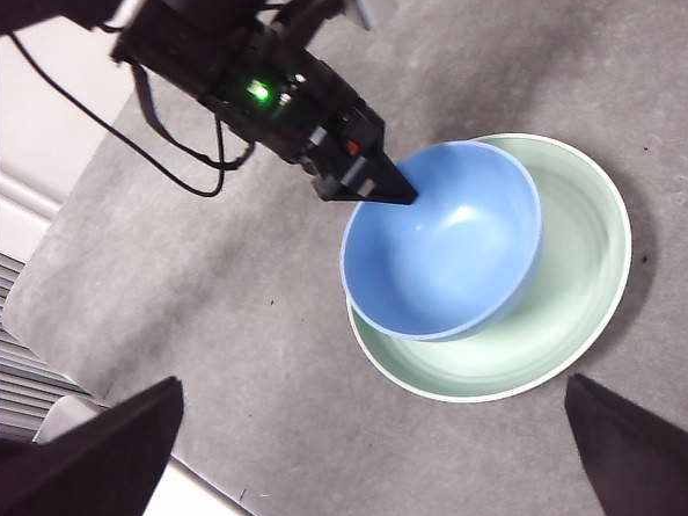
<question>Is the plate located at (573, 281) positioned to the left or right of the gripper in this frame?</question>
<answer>The plate located at (573, 281)? right.</answer>
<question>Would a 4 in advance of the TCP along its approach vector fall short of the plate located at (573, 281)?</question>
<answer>Yes</answer>
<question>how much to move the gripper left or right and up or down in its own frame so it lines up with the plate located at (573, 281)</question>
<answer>Move the gripper 5.1 in to the right and 2.3 in down.</answer>
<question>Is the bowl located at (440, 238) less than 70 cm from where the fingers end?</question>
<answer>Yes</answer>
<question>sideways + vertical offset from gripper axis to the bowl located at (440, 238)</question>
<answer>To center the bowl located at (440, 238) on the tool axis, the gripper moves 1.9 in to the right and 1.9 in down.</answer>
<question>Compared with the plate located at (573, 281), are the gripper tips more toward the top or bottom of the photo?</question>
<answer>The gripper tips are closer to the bottom edge than the plate located at (573, 281).</answer>
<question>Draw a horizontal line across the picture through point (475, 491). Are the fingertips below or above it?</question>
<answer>In the picture, the fingertips are above point (475, 491).</answer>
